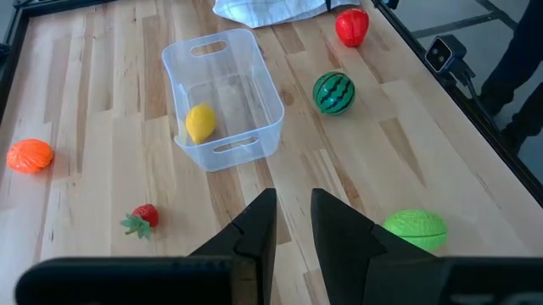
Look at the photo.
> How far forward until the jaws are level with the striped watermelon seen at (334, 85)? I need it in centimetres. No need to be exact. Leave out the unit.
31
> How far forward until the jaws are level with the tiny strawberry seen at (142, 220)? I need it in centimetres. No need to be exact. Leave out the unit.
19
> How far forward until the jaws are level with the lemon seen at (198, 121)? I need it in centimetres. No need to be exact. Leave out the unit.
29
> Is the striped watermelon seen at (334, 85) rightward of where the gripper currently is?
Yep
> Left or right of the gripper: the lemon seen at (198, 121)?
left
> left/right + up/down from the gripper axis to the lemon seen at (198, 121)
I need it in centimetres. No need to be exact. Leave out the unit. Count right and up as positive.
(-12, -3)
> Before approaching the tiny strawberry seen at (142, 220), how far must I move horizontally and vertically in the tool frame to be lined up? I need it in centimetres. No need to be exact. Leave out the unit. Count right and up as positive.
(-17, -13)
